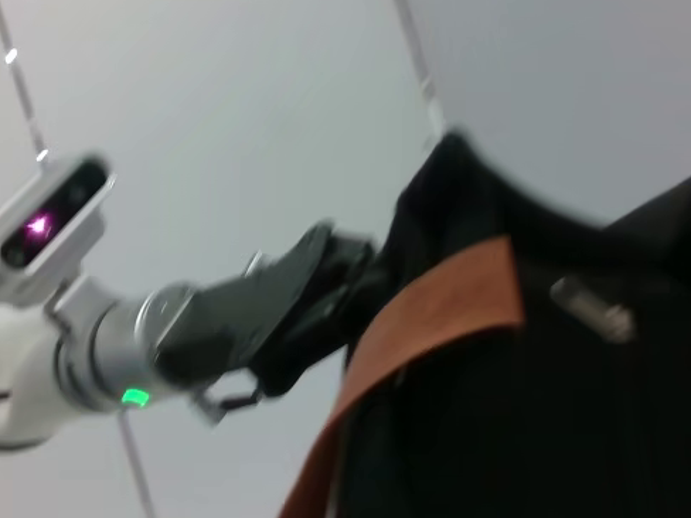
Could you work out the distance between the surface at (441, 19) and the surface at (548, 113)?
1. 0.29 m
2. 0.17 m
2
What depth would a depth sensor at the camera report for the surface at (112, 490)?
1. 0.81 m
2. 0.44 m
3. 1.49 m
1
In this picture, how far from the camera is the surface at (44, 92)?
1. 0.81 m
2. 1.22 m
1
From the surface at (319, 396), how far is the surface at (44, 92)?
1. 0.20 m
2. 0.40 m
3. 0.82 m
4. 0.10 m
2
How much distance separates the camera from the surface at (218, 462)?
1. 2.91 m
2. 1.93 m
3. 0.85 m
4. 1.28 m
3
